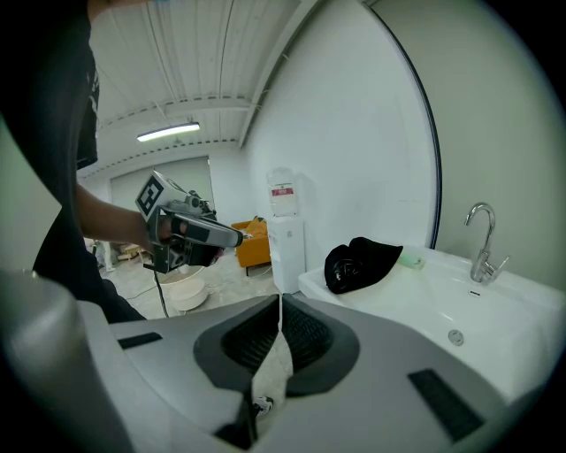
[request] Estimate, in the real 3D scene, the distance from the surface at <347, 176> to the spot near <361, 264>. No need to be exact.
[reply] Just about 0.6 m.
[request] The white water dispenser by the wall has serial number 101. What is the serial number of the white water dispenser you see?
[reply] It's 101.
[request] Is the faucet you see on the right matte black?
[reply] No, the faucet is shiny silver chrome.
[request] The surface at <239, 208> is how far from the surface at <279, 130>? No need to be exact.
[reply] Straight line: 2.5 m.
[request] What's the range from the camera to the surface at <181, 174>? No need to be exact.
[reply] Roughly 3.0 m.
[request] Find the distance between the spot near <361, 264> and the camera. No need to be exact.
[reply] 0.4 m.
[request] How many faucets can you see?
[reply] There is one faucet.
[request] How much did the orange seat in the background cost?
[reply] I can't tell from the photo.
